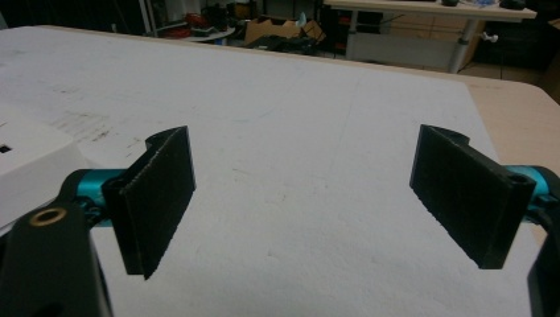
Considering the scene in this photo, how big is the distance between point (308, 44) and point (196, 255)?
1.865 meters

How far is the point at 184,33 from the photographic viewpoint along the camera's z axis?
7.409 feet

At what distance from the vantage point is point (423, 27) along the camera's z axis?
6.659 feet

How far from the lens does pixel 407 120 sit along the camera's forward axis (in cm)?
27.2

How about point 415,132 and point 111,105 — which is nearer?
point 415,132

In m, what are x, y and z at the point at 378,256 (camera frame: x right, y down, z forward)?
(0.052, 0.052, 0.150)

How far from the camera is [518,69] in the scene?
205.6 cm

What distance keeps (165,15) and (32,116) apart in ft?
7.707

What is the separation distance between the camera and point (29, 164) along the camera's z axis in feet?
0.525

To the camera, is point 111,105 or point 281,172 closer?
point 281,172

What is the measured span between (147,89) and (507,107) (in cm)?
41.7

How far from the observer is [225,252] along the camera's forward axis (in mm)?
150

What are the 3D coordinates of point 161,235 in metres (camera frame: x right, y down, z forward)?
(-0.034, 0.022, 0.081)

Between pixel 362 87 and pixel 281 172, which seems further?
pixel 362 87

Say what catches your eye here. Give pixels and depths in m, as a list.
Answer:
- strip (29, 169): 0.160 m

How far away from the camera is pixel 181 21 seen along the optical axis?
2334 mm

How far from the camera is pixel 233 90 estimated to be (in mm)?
324

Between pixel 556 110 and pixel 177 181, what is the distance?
0.430m
